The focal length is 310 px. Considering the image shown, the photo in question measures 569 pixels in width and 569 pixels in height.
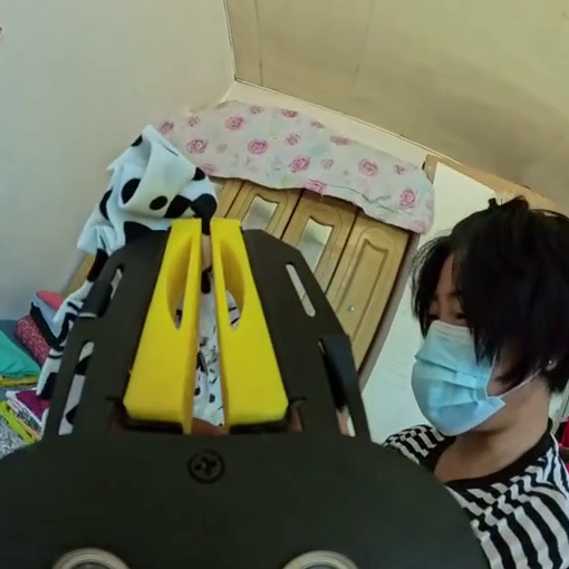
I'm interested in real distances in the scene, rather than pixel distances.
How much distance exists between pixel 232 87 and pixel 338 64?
0.971 metres

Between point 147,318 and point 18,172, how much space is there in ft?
4.314

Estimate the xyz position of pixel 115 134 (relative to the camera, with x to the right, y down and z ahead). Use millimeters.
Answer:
(-845, -760, 1309)

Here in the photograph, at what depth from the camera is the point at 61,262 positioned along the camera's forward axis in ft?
4.481

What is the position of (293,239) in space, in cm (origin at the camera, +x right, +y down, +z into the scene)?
(5.3, -23.1, 162.7)

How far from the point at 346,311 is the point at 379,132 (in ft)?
5.216

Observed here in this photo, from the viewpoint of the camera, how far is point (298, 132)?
163.5 cm

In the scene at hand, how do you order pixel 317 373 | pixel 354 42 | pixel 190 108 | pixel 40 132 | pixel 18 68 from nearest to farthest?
pixel 317 373
pixel 18 68
pixel 40 132
pixel 354 42
pixel 190 108

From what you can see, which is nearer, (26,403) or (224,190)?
(26,403)

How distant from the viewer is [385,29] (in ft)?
4.647

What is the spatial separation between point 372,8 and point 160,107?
4.574 feet

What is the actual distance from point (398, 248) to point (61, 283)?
1.851 metres

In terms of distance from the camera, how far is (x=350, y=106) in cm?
219.7

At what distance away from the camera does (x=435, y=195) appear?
1621mm

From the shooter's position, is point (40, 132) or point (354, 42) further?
point (354, 42)

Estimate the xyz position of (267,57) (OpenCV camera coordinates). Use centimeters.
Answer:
(-4.9, -168.0, 196.0)

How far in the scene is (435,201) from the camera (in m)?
1.615

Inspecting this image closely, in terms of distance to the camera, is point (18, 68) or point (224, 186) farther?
point (224, 186)

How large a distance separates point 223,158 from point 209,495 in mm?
1747

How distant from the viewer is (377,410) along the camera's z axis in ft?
4.842

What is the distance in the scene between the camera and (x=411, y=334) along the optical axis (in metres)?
1.525

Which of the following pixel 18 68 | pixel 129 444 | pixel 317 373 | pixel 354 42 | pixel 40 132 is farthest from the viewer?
pixel 354 42

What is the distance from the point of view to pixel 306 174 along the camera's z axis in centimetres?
155.0
